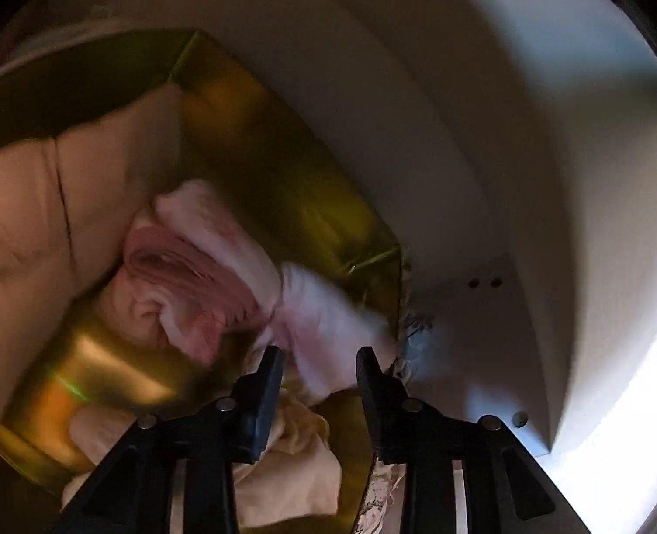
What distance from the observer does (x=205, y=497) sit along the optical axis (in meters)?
0.04

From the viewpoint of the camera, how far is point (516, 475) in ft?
0.14

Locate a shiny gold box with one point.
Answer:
[278, 170]

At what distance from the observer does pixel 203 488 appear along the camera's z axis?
3.8cm

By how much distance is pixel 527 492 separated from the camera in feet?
0.13

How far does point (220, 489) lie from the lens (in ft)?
0.13

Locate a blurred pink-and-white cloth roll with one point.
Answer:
[216,275]

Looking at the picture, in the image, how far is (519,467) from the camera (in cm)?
4.3
